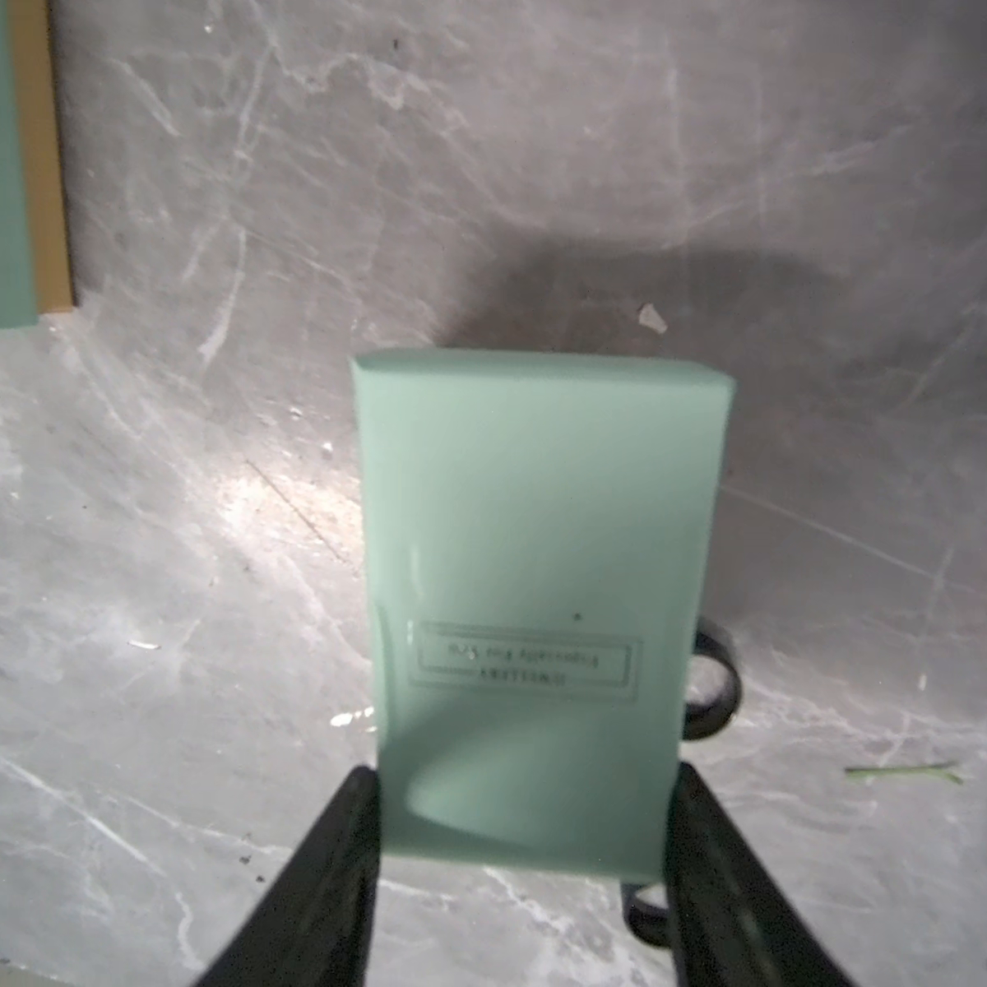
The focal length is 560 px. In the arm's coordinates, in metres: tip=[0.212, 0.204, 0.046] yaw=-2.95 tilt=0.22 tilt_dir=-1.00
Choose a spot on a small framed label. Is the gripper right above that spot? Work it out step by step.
Small framed label: at (576, 666)
Where the gripper would land: (507, 799)
Offset right in the image ≈ 0.010 m
Offset up in the image ≈ 0.028 m
Image right, in the arm's axes = (cos(yaw), sin(yaw)) = (cos(-2.95), sin(-2.95)) = (-0.982, -0.190)
Image up, in the arm's axes = (-sin(yaw), cos(yaw)) = (0.190, -0.982)
Move = offset right * image right + offset up * image up = 0.010 * (-0.982, -0.190) + 0.028 * (0.190, -0.982) = (-0.005, -0.029) m
New position = tip + move = (0.212, 0.204) + (-0.005, -0.029) = (0.207, 0.175) m
Length of the move = sqrt((-0.005)^2 + (-0.029)^2) = 0.029 m
Lined up (within 0.02 m)? 0.029 >= 0.02, so no
